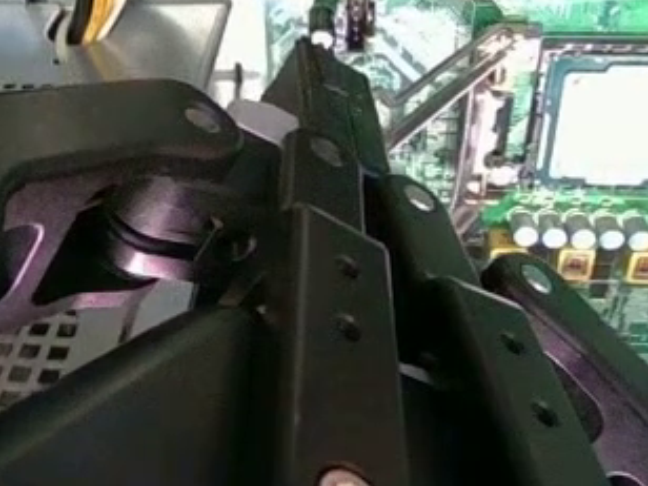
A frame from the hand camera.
Prompt: How far does the spot at pixel (x=341, y=327) lie from the point of view of this shot in mm? No need to be exact. Format: JSON
Response: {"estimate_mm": 88}

Prompt: What's the camera-distance offset of the spot at pixel (x=358, y=91) beyond the spot at pixel (x=510, y=365) in mm? No need to be exact. Format: JSON
Response: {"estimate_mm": 60}

Prompt: depth check: the spot at pixel (x=266, y=188) vs the spot at pixel (x=537, y=154), which is farther
Format: JSON
Response: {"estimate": "spot at pixel (x=537, y=154)"}

